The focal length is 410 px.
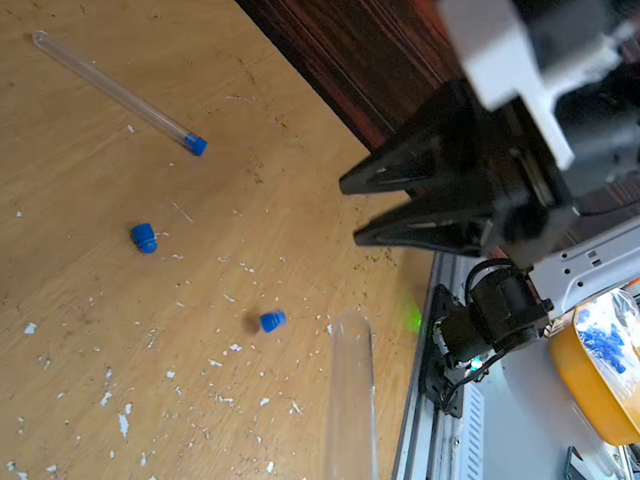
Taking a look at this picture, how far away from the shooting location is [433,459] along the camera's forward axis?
43.8cm

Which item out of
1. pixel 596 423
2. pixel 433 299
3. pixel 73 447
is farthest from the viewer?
pixel 596 423

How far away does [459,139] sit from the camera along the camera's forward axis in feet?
0.774

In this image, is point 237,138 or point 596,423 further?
point 596,423

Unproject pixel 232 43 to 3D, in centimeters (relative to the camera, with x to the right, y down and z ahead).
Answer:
(-12.1, -25.7, 62.2)

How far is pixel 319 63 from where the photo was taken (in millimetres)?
732

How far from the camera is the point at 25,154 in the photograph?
33.5 centimetres

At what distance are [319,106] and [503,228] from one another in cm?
52.9

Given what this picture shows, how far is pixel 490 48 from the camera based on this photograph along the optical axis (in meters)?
0.149

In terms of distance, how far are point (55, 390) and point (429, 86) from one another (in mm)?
640

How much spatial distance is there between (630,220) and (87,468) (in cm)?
53.2

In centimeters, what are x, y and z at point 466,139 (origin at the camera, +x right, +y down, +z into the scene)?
(8.3, -5.2, 23.4)

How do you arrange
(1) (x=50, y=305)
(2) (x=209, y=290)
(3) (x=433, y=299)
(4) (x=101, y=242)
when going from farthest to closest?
(3) (x=433, y=299) > (2) (x=209, y=290) > (4) (x=101, y=242) > (1) (x=50, y=305)

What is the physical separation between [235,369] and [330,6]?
566 mm

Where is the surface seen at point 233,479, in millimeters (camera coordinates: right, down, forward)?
(-64, 168, 300)

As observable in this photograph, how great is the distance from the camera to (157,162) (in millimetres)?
416

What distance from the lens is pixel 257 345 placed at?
37.7cm

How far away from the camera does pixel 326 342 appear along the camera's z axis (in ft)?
1.422

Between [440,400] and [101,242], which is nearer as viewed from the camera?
[101,242]

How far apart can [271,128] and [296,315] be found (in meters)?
0.260

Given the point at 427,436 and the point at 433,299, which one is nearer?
the point at 427,436

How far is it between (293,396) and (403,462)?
0.144 metres

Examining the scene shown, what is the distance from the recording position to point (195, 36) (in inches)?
22.34
